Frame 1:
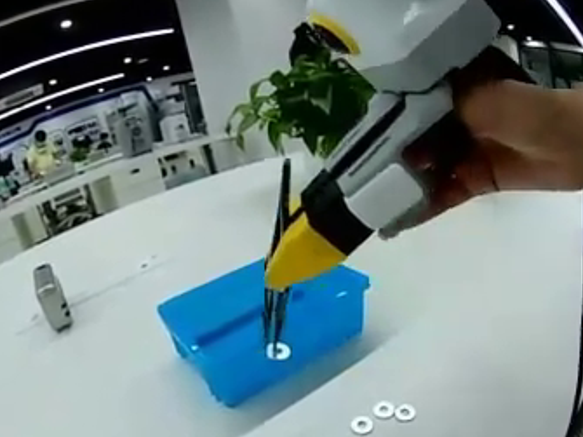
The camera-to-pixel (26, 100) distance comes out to 3.896m.
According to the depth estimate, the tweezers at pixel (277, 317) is 0.216m from the camera.
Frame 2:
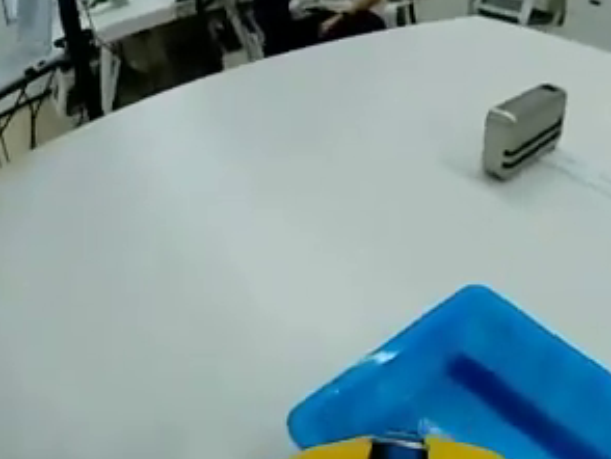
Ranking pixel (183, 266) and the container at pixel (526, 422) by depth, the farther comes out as pixel (183, 266).
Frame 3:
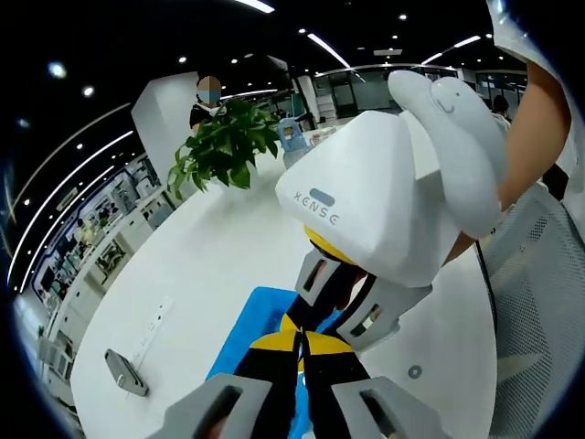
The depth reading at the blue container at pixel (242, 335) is 0.210m.
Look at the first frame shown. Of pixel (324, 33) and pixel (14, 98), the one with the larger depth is pixel (14, 98).
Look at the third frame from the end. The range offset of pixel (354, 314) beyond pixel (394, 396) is 0.071m.
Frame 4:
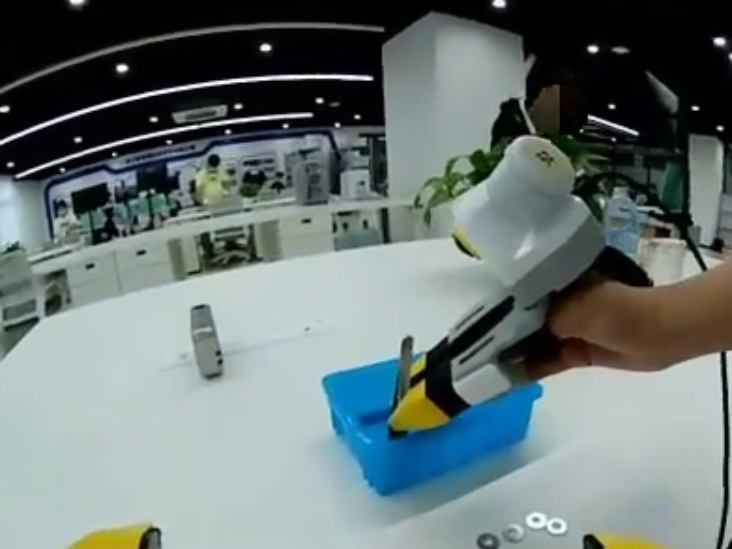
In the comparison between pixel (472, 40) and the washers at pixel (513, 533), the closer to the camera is the washers at pixel (513, 533).
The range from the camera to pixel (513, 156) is 0.179m.
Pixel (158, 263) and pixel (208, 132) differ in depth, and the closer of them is pixel (158, 263).
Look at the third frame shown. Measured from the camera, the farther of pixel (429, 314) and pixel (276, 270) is pixel (276, 270).
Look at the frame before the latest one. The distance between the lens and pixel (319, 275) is 0.134m.
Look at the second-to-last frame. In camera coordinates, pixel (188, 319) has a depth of 0.294m.
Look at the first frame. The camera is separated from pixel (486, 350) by 0.284m.
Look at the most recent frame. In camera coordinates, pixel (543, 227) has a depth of 0.182m.
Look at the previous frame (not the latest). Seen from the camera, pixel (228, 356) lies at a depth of 0.184m.
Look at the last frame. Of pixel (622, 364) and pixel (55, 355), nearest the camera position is pixel (622, 364).
